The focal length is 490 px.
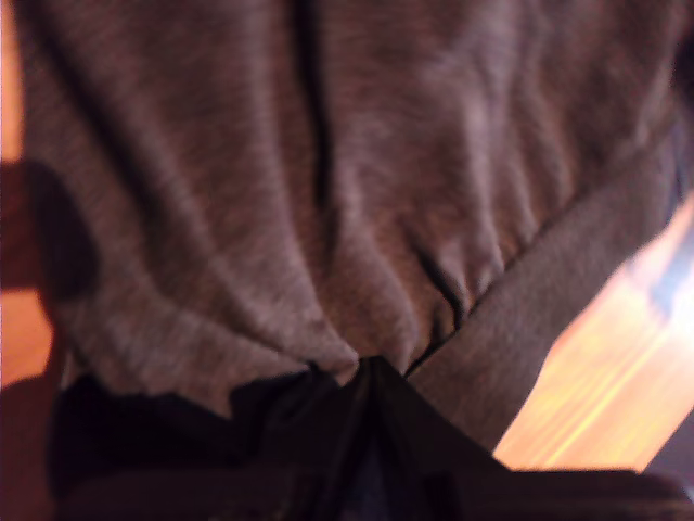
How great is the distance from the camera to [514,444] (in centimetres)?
17.4

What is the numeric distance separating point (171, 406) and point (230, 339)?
0.019m

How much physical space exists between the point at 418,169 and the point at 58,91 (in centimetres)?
8.5

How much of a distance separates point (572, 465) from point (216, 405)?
14.4cm

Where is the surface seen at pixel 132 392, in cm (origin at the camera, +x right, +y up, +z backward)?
(-4.9, -2.6, -10.7)

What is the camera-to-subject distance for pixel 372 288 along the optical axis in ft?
0.433

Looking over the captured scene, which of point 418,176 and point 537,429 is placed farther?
point 537,429

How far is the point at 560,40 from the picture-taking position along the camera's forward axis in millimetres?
151

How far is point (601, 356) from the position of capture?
0.184 meters

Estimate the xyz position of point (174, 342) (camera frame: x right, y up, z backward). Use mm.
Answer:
(-42, -16, -110)

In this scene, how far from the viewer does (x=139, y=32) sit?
98 millimetres

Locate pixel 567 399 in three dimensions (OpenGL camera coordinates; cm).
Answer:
(7.6, -4.8, -18.1)

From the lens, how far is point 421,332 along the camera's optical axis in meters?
0.143

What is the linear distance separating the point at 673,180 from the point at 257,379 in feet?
0.521

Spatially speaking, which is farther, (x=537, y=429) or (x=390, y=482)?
(x=537, y=429)

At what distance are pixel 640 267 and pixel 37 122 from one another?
18.8 centimetres

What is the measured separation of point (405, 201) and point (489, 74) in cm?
4.4

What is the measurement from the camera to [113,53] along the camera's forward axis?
9.6 centimetres

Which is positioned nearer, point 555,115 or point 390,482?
point 390,482

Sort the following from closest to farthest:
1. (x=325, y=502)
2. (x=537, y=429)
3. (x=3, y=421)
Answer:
(x=325, y=502)
(x=3, y=421)
(x=537, y=429)

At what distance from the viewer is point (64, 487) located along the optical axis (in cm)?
10.6

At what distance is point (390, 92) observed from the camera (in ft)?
0.420

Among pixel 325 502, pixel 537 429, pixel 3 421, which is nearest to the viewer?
pixel 325 502
